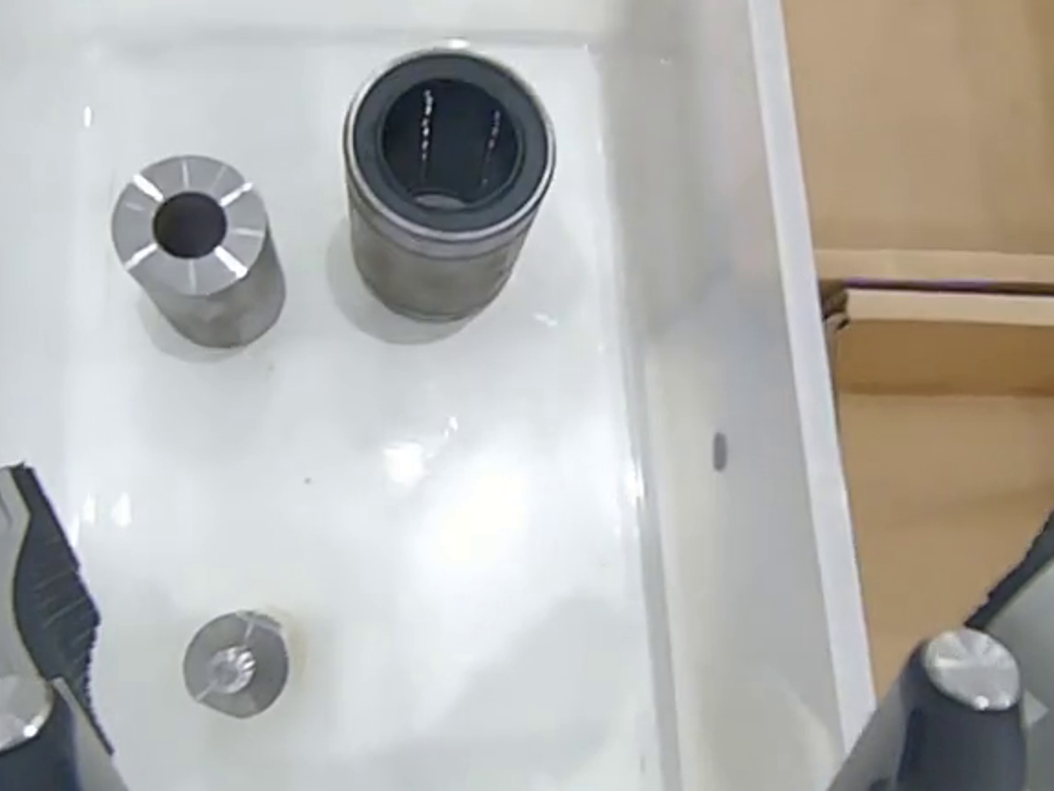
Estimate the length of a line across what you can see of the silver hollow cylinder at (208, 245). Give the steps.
Real size ≈ 3.7 cm
Opposite edges: (149, 296), (261, 202)
Size in pixels = √((261 − 149)² + (296 − 202)²) = 146 px
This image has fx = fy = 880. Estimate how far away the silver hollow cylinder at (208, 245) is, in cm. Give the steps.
Depth = focal length × real size ÷ size in pixels = 880 × 3.7 ÷ 146 = 22.3 cm
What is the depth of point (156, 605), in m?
0.251
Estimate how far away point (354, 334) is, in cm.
27.3
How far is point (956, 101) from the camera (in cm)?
31.6
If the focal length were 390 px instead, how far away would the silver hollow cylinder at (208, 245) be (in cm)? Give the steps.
Depth = focal length × real size ÷ size in pixels = 390 × 3.7 ÷ 146 = 9.9 cm
